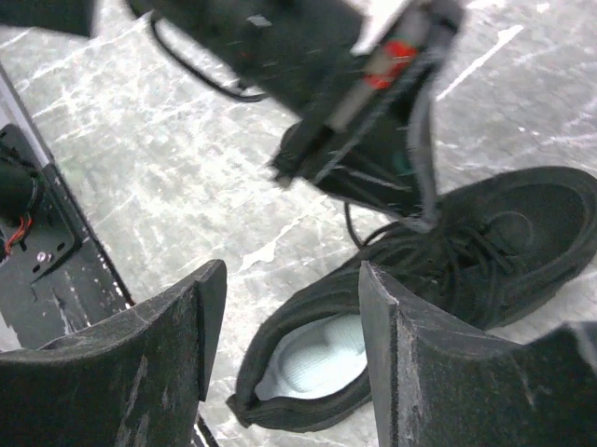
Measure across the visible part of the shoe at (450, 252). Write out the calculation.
True span ≈ 25.0 cm
Edges: (239, 374), (588, 174)
Span in pixels = √((588 − 239)² + (374 − 174)²) = 402 px
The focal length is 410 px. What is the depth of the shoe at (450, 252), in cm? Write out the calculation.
Distance from the camera = focal length × true span / span in pixels = 410 × 25.0 / 402 = 25.5 cm
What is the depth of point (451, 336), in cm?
7.7
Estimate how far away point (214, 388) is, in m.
0.346
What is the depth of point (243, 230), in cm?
37.5
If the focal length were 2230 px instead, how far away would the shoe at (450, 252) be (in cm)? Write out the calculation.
Distance from the camera = focal length × true span / span in pixels = 2230 × 25.0 / 402 = 138.7 cm
